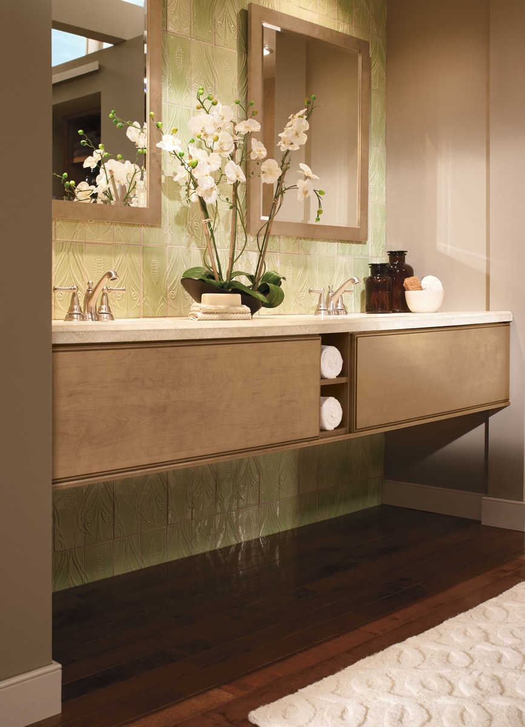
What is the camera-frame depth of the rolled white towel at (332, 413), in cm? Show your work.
Edges: (331, 396), (331, 431)
Physical size parallel to the image plane ≈ 11.1 cm
Size in pixels = 431 - 396 = 35 px
Focal length ≈ 780 px
Distance from the camera = focal length × physical size / size in pixels = 780 × 11.1 / 35 = 247.4 cm
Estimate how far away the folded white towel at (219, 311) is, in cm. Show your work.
Edges: (189, 312), (251, 315)
Physical size parallel to the image plane ≈ 19.6 cm
Size in pixels = √((251 - 189)² + (315 - 312)²) = 62 px
Distance from the camera = focal length × physical size / size in pixels = 780 × 19.6 / 62 = 246.6 cm
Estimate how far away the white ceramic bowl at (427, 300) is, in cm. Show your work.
Edges: (405, 299), (443, 299)
Physical size parallel to the image plane ≈ 16.6 cm
Size in pixels = 443 - 405 = 38 px
Distance from the camera = focal length × physical size / size in pixels = 780 × 16.6 / 38 = 340.7 cm
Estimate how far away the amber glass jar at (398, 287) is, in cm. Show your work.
Edges: (400, 250), (403, 312)
Physical size parallel to the image plane ≈ 27.8 cm
Size in pixels = √((403 - 400)² + (312 - 250)²) = 62 px
Distance from the camera = focal length × physical size / size in pixels = 780 × 27.8 / 62 = 349.7 cm
